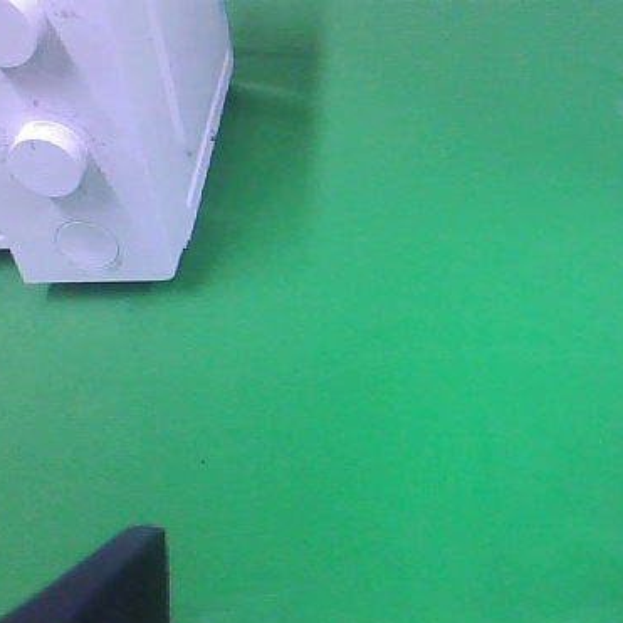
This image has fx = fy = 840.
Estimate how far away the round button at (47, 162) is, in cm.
45.6
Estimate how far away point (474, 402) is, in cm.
47.4
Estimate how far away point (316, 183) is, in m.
0.61
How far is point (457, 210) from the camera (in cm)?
59.4
